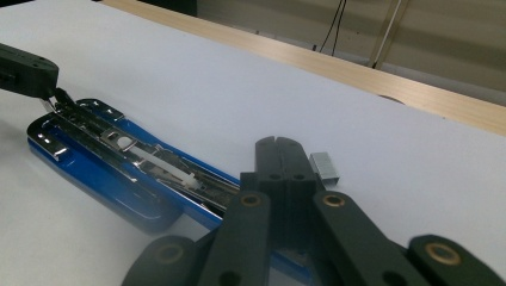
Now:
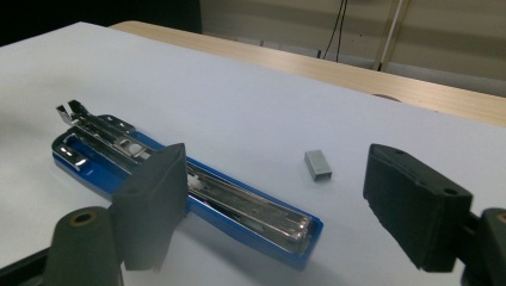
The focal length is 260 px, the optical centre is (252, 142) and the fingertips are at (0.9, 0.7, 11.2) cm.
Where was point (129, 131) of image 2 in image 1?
[117, 119]
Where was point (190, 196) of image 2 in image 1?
[185, 196]
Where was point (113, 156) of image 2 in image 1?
[100, 150]
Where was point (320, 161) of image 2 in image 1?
[326, 165]
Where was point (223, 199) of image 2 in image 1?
[223, 201]
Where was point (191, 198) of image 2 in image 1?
[186, 199]
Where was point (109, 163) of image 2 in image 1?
[94, 156]
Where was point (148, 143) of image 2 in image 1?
[139, 134]
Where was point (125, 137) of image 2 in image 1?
[114, 129]
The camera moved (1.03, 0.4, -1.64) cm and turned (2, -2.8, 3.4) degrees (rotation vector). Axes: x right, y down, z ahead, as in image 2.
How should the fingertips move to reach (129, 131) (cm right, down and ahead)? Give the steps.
In image 1: (117, 119)
Lens distortion: small
With the camera's turn undone = (117, 119) rotated by (-2, 2.8, -3.4) degrees = (132, 136)
Shift in y = 136 - 131 = 5 px, too small to triangulate
Estimated depth ≈ 21.1 cm
Right of the camera = (x - centre x) · depth / focal length = (129 - 252) · 21.1 / 260 = -10.0 cm
Down from the camera = (y - centre y) · depth / focal length = (131 - 142) · 21.1 / 260 = -0.9 cm
Offset = (right, down, depth) - fingertips = (-10.0, -0.9, 21.1) - (0.9, 0.7, 11.2) = (-10.9, -1.6, 9.9) cm
Would closing now pinch that exact spot? no
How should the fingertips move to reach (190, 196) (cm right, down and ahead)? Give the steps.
In image 1: (185, 196)
Lens distortion: small, but the point shifts too little to triangulate reliably
Estimated depth ≈ 14.2 cm
Right of the camera = (x - centre x) · depth / focal length = (190 - 252) · 14.2 / 260 = -3.4 cm
Down from the camera = (y - centre y) · depth / focal length = (196 - 142) · 14.2 / 260 = 2.9 cm
Offset = (right, down, depth) - fingertips = (-3.4, 2.9, 14.2) - (0.9, 0.7, 11.2) = (-4.3, 2.2, 3.0) cm
Would closing now pinch that exact spot? no
